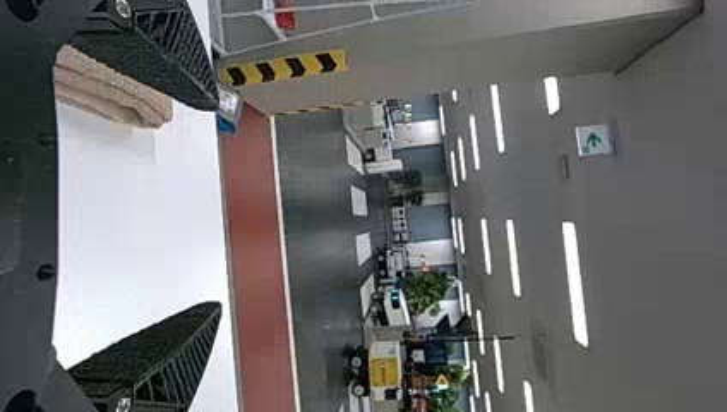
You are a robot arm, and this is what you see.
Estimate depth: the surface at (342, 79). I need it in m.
2.41

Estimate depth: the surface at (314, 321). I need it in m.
3.95

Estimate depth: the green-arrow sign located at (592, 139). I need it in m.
2.86

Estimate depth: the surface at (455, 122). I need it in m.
9.08

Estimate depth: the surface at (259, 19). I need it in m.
2.20

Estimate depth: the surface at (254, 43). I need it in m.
2.21

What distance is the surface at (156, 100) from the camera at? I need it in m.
0.39

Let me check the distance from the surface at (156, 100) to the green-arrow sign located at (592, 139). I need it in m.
3.17

